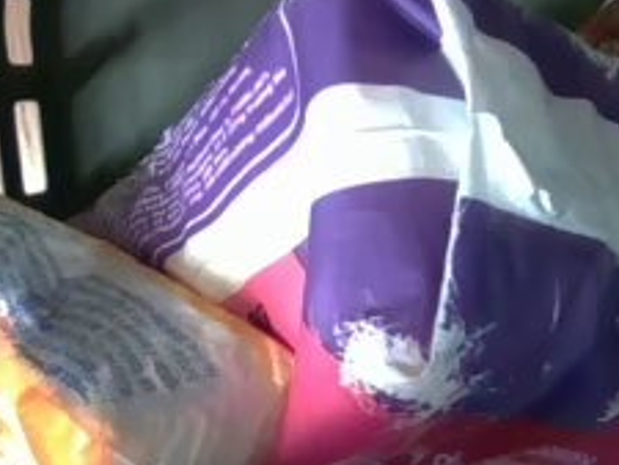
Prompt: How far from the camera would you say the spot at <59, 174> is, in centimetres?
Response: The range from the camera to the spot at <59, 174> is 24.8 cm.

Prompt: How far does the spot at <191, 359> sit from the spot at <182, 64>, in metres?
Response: Measured in 3D, the distance from the spot at <182, 64> to the spot at <191, 359> is 0.186 m.

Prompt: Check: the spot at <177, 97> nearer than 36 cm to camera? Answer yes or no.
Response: yes

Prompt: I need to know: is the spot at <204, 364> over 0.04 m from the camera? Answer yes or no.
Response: yes

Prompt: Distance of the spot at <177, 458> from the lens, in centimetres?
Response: Relative to the camera, the spot at <177, 458> sits at a depth of 7.1 cm.

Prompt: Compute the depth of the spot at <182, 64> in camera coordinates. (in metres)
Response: From where the picture was taken, the spot at <182, 64> is about 0.251 m away.

